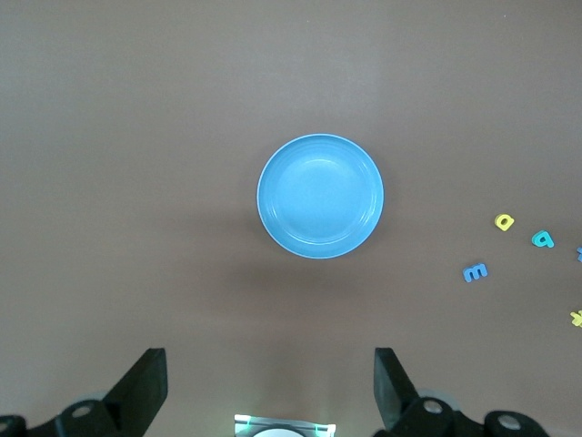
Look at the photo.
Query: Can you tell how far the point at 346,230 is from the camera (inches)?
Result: 22.7 inches or so.
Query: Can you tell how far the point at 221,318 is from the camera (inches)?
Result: 24.7 inches or so.
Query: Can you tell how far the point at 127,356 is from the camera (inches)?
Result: 25.6 inches or so.
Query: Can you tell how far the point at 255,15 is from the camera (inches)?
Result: 20.3 inches or so.
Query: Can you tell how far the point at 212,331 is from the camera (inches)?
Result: 25.0 inches or so.
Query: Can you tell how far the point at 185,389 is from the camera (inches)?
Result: 26.1 inches or so.
